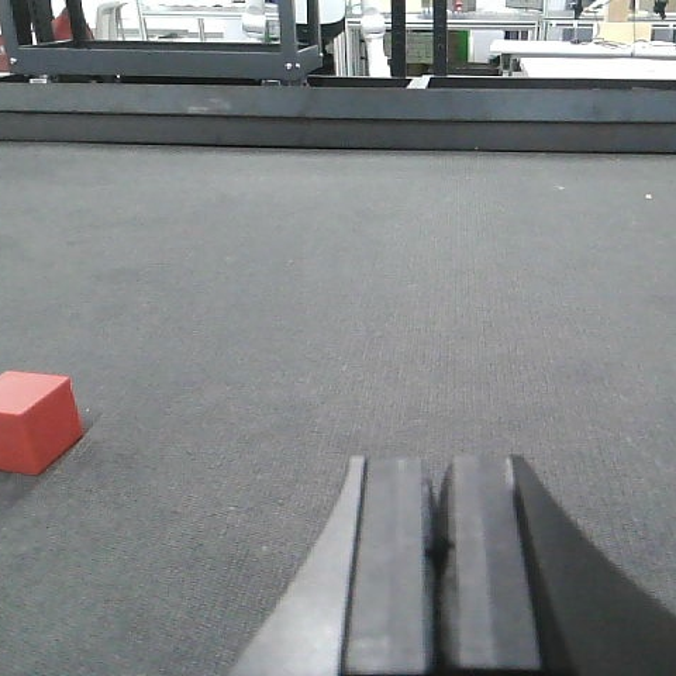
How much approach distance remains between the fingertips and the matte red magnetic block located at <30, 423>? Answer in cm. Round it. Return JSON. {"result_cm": 19}
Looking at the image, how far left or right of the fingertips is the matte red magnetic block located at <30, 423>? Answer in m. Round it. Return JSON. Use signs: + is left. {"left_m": 0.18}
